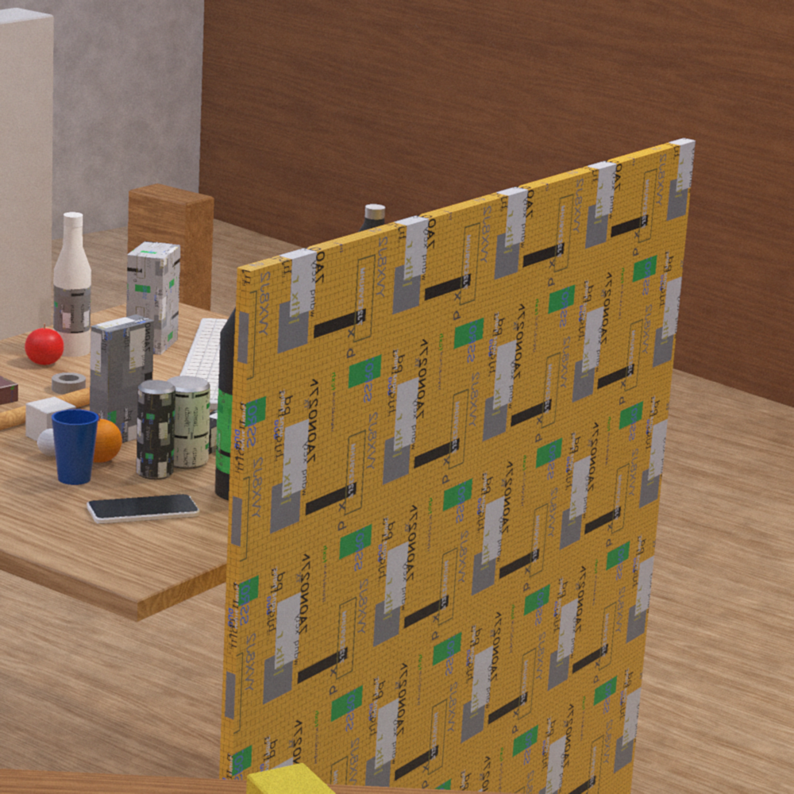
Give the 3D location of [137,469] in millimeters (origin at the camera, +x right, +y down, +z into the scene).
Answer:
(-368, 103, 3319)

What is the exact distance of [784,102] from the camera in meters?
5.954

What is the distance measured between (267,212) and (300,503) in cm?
463.6

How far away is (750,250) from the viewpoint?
6117mm

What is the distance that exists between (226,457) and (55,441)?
24.4 centimetres

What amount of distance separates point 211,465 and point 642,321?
67.1cm

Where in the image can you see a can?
(156, 429)

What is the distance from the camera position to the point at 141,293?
3.827 metres

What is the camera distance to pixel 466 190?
22.302ft

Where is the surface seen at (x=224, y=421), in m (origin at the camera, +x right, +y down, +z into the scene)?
(-0.238, 0.033, 3.225)

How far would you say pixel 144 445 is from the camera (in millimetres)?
3297

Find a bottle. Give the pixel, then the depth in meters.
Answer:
(72, 290), 3.782 meters

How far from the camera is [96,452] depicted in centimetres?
333.6

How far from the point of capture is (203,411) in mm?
3343

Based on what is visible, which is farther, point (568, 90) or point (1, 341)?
point (568, 90)

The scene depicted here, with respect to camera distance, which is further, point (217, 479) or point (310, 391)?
point (217, 479)

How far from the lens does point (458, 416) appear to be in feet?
10.193

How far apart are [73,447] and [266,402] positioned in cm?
58.7

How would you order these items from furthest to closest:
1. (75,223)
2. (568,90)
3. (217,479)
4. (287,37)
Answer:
(287,37)
(568,90)
(75,223)
(217,479)
